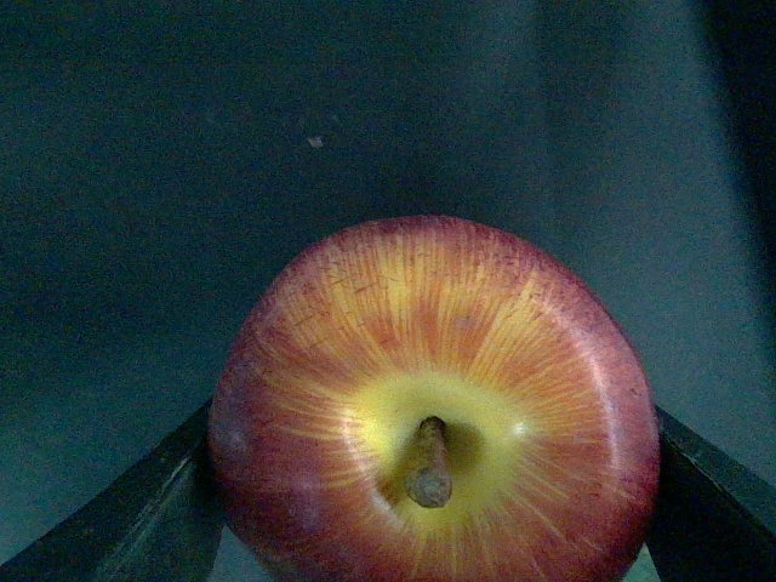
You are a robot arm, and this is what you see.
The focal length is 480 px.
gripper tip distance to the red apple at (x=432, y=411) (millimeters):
31
